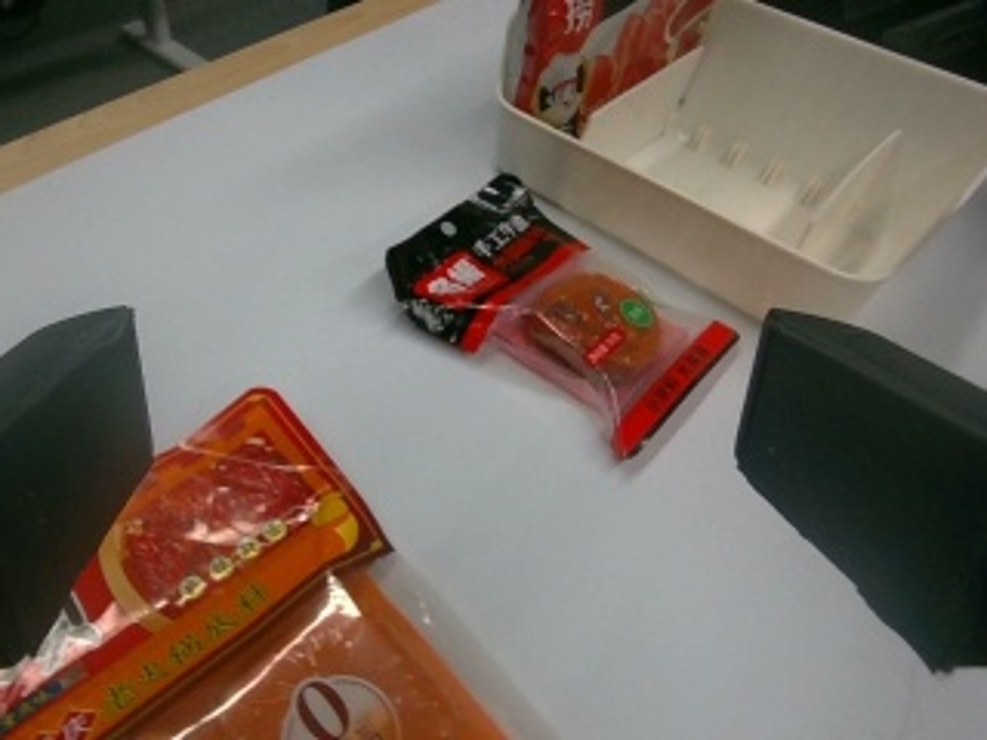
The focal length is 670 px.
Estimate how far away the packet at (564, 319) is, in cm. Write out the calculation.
True size ≈ 15.0 cm
Edge pixels: (429, 226), (680, 400)
Size in pixels = √((680 - 429)² + (400 - 226)²) = 305 px
Depth = focal length · true size / size in pixels = 670 · 15.0 / 305 = 33.0 cm
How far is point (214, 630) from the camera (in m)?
0.221
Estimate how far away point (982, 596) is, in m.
0.064
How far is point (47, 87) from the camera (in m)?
1.676
